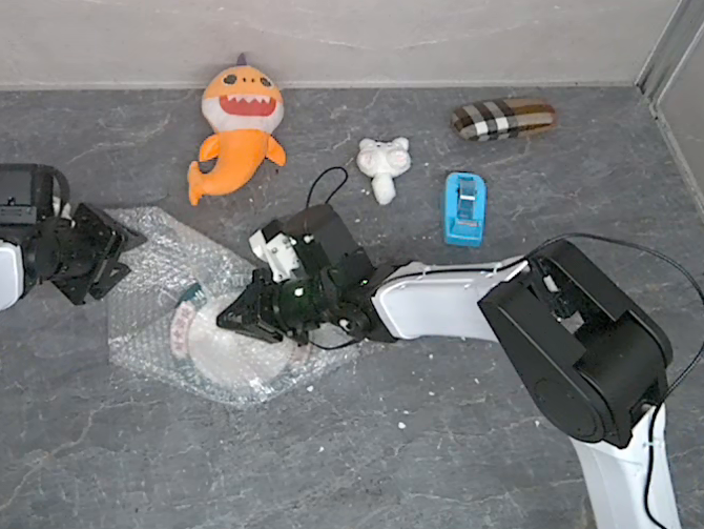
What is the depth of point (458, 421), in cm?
89.4
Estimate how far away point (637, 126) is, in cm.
119.2
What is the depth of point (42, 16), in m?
1.16
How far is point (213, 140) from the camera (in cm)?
111.0
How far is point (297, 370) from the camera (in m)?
0.91
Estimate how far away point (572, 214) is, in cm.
108.1
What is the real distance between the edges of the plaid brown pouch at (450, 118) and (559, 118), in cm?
17.0
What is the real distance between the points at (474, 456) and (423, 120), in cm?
51.3
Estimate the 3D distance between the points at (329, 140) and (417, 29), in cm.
21.8
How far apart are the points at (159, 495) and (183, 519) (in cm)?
3.7
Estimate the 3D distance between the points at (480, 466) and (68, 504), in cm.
45.9
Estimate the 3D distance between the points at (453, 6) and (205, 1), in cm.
37.0
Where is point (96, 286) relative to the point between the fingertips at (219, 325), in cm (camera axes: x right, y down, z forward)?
-13.4, -6.5, -9.8
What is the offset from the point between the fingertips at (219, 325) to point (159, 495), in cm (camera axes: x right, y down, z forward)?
-6.2, 16.2, -11.3
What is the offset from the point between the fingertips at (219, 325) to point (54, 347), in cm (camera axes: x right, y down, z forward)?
-20.5, 2.7, -0.1
